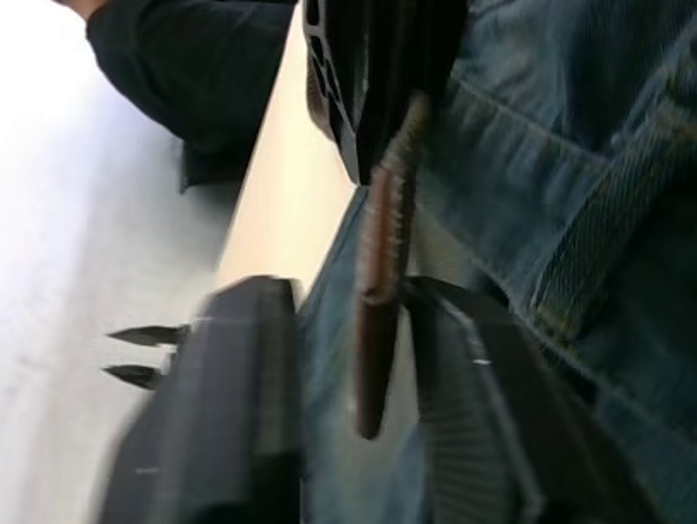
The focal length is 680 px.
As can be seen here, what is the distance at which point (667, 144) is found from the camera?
0.15m

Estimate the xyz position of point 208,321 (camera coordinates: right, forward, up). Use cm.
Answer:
(-1.6, 7.7, -0.7)

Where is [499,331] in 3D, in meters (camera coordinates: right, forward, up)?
(0.017, 0.078, -0.008)

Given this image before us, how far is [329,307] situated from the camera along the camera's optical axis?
1.510 ft

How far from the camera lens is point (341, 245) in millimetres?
459

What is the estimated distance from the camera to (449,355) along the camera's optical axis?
0.261ft

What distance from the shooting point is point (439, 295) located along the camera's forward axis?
0.09 m

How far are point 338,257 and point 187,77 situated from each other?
21.80 inches

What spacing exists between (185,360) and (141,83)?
3.097 ft

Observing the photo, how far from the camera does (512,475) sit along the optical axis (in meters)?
0.06

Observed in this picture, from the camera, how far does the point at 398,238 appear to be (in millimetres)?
97

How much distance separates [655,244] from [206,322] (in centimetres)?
11.1

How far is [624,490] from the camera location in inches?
2.45

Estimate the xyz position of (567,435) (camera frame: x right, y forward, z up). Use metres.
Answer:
(0.021, 0.066, -0.017)

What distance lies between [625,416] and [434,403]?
0.09 m

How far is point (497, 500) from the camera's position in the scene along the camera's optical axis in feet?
0.21
